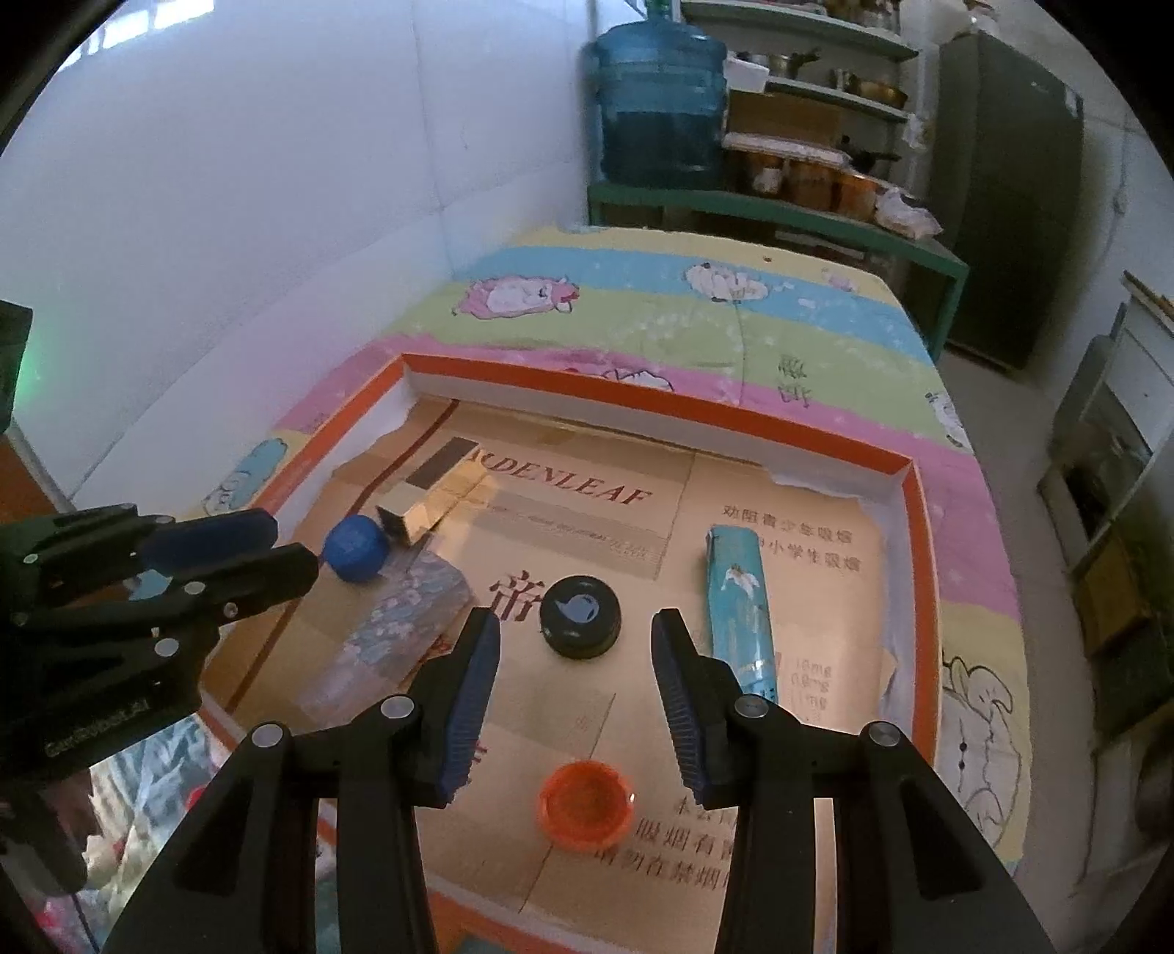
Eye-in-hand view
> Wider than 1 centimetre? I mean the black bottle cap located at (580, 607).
yes
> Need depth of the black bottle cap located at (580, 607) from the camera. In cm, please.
about 15.9 centimetres
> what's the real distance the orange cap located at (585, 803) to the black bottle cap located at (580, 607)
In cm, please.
about 6.9 centimetres
